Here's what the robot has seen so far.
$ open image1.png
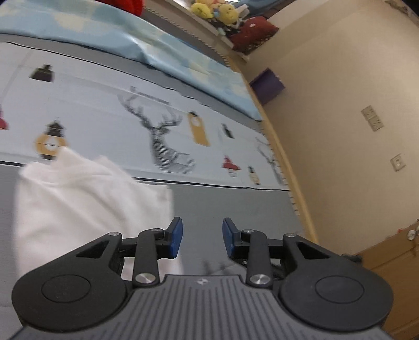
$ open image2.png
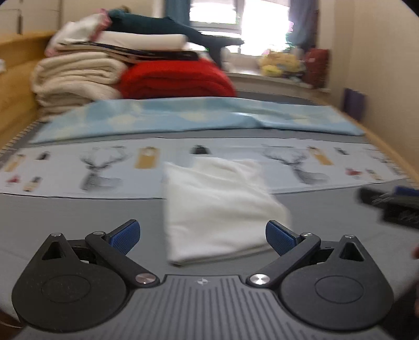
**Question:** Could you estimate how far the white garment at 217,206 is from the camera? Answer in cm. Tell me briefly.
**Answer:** The camera is 36.8 centimeters from the white garment at 217,206.

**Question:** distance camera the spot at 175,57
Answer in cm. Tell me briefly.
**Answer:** That's 84.6 centimeters.

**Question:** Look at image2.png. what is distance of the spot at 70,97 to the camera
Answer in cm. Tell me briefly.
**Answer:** 77.4 centimeters.

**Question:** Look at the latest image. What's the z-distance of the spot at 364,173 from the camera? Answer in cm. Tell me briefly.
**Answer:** The camera is 56.9 centimeters from the spot at 364,173.

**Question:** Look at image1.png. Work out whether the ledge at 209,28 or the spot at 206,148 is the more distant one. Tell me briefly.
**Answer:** The ledge at 209,28 is further.

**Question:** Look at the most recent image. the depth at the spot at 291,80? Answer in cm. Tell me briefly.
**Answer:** It's about 130.5 centimeters away.

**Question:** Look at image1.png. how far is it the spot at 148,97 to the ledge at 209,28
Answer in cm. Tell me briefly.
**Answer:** About 99.8 centimeters apart.

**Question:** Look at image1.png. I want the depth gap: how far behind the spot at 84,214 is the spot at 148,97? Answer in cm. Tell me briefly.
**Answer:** Around 25.7 centimeters, I think.

